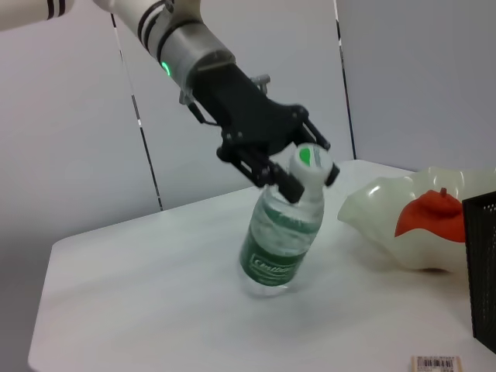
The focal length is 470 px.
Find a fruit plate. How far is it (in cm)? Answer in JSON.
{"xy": [373, 209], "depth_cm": 56.8}
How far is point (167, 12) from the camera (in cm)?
39.6
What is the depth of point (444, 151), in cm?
72.7
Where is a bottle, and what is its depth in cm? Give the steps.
Position in the image: (283, 229)
Endpoints: (255, 207), (316, 235)
Span in pixels = sqrt((316 - 255)^2 + (235 - 207)^2) = 67 px
True span: about 6.0 cm
Distance = focal length * true span / span in pixels = 470 * 6.0 / 67 = 42.1 cm
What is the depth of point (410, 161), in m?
0.813
